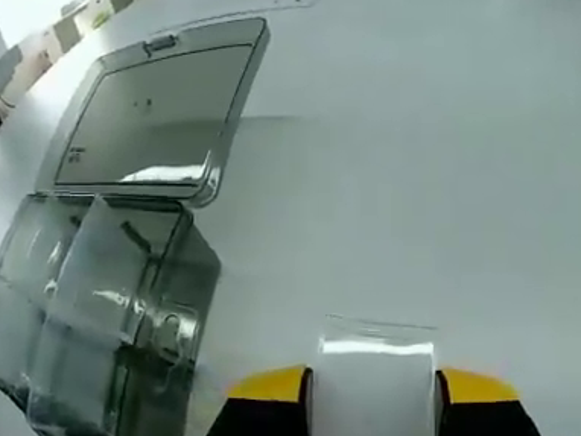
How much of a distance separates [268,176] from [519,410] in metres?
0.17

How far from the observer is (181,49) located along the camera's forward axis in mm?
176

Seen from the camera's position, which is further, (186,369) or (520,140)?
(520,140)

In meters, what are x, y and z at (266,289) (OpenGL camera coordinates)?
(-0.012, -0.033, -0.146)

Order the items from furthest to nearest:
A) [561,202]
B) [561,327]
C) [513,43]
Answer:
[513,43], [561,202], [561,327]

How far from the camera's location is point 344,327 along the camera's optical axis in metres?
0.13

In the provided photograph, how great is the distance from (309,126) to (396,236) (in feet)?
0.33

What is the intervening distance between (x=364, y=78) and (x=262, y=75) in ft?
0.30

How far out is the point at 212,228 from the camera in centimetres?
17.4

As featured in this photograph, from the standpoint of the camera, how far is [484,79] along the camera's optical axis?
21.5 centimetres

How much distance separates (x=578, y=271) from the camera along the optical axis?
112mm

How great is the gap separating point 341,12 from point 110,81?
0.951 ft

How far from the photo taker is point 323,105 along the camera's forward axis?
22.0 centimetres

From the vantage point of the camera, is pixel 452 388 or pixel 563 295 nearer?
pixel 452 388

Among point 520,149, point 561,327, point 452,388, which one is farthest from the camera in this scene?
point 520,149

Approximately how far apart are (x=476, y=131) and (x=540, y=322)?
13.1 cm

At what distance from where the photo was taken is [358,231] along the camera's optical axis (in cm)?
15.4

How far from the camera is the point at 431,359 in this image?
110 mm

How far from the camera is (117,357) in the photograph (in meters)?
0.09

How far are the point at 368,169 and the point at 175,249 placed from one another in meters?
0.11

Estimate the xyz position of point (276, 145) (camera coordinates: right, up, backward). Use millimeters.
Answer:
(-10, 47, -203)

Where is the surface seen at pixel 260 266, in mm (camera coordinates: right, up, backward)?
(-15, -23, -154)
